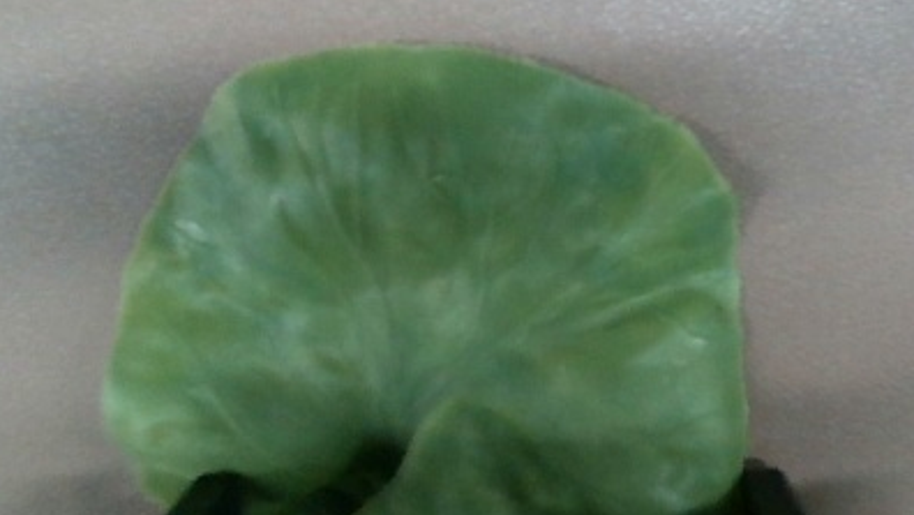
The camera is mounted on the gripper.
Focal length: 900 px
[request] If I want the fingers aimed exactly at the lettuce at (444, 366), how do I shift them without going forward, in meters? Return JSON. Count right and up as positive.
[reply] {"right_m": -0.006, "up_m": 0.032}
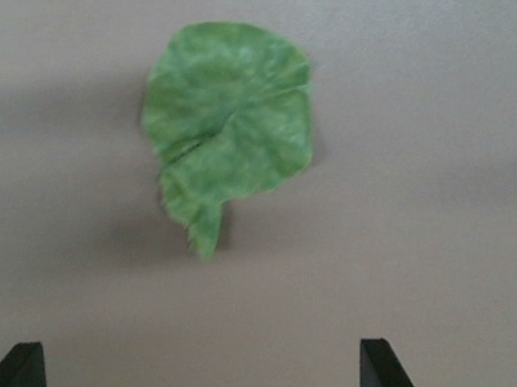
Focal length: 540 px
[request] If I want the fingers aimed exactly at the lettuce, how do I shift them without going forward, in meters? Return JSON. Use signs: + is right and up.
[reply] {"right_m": 0.004, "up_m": 0.055}
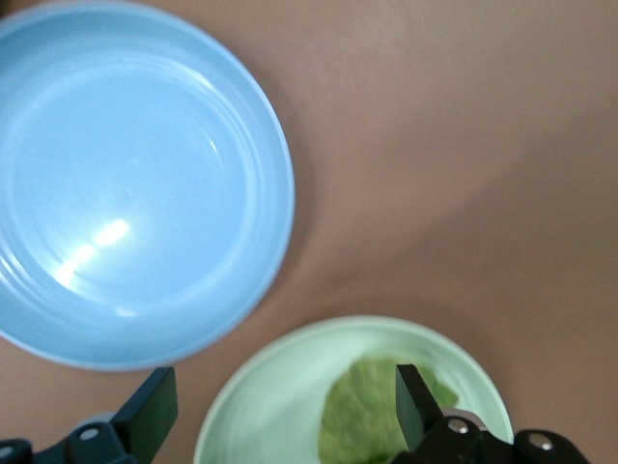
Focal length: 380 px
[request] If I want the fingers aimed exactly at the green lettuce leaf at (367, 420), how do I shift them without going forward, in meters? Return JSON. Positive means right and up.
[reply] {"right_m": 0.046, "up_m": -0.065}
